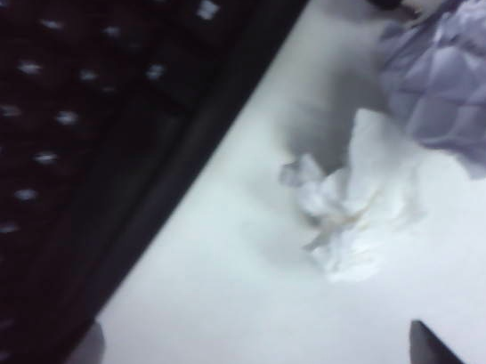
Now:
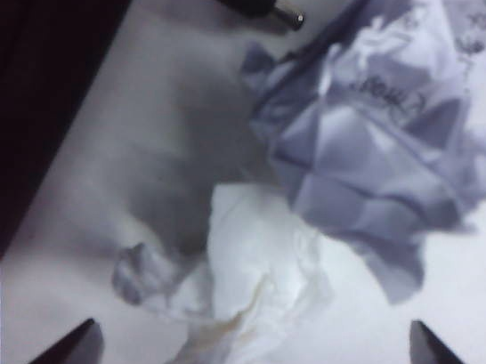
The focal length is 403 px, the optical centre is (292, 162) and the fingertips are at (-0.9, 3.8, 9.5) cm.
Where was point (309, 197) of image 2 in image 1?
[420, 115]
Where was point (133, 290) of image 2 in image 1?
[296, 180]
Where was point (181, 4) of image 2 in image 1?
[338, 4]
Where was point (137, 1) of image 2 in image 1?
[312, 1]
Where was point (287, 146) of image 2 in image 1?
[408, 82]
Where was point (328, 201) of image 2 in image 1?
[433, 115]
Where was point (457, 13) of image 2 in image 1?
out of view
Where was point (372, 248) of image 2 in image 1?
[460, 151]
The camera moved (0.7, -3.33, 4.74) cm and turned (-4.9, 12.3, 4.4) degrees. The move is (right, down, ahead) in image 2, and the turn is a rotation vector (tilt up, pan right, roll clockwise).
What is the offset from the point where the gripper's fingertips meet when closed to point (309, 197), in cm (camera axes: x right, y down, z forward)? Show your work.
In image 1: (420, 115)
Lens distortion: small
Without the rotation = (420, 115) rotated by (4.9, -12.3, -4.4) degrees = (326, 76)
Parallax in y = 76 - 197 = -121 px
Pixels from centre = 76 - 162 = -86 px
Depth = (focal length * move down - pixels from centre * move ahead) / parallax = (403 * (-3.33) - (-86) * 4.74) / (-121) = (-1341.99 - (-407.64)) / (-121) = -934.35 / (-121) = 7.7 cm
Right of the camera = (x - centre x) * depth / focal length = (309 - 292) * 7.7 / 403 = 0.3 cm
Down from the camera = (y - centre y) * depth / focal length = (197 - 162) * 7.7 / 403 = 0.7 cm
Offset = (right, down, depth) - fingertips = (0.3, 0.7, 7.7) - (-0.9, 3.8, 9.5) = (1.2, -3.1, -1.8) cm
Between the fingers? no
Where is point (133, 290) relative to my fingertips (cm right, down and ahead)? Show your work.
In image 1: (296, 180)
Lens distortion: small
Without the rotation = (296, 180) rotated by (4.9, -12.3, -4.4) degrees = (208, 148)
Parallax in y = 148 - 290 = -142 px
Pixels from centre = 148 - 162 = -14 px
Depth = (focal length * move down - pixels from centre * move ahead) / parallax = (403 * (-3.33) - (-14) * 4.74) / (-142) = (-1341.99 - (-66.36)) / (-142) = -1275.63 / (-142) = 9.0 cm
Right of the camera = (x - centre x) * depth / focal length = (133 - 292) * 9.0 / 403 = -3.6 cm
Down from the camera = (y - centre y) * depth / focal length = (290 - 162) * 9.0 / 403 = 2.9 cm
Offset = (right, down, depth) - fingertips = (-3.6, 2.9, 9.0) - (-0.9, 3.8, 9.5) = (-2.7, -0.9, -0.5) cm
Between the fingers? maybe
